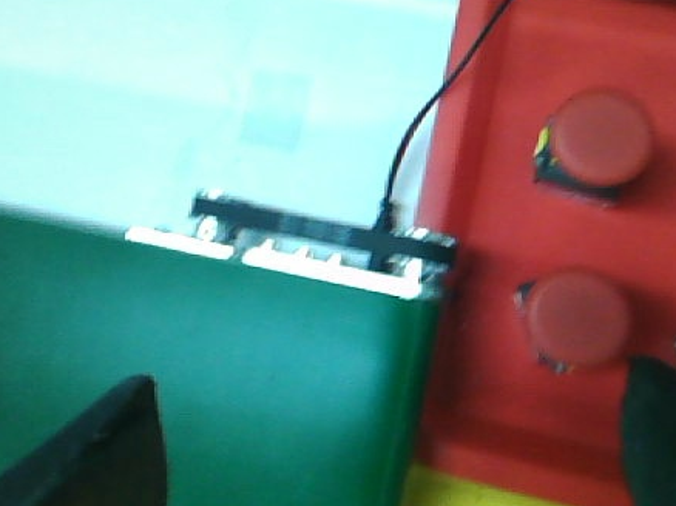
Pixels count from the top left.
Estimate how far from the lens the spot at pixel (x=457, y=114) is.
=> 328 millimetres
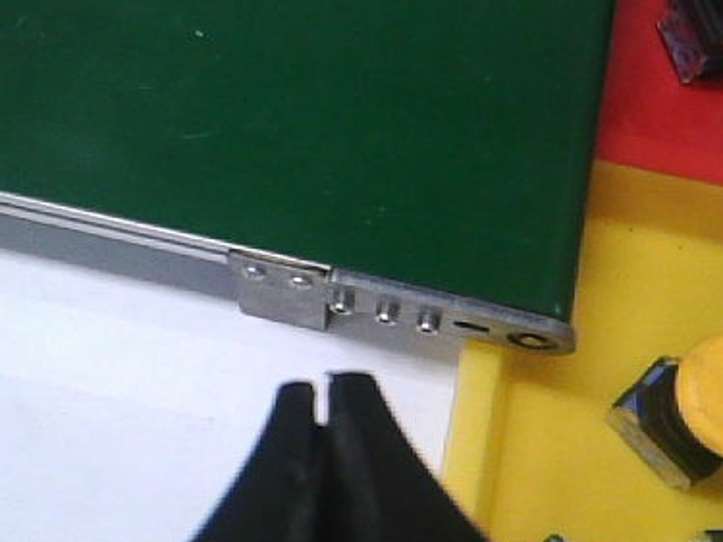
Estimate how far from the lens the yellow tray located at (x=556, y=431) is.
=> 358 millimetres
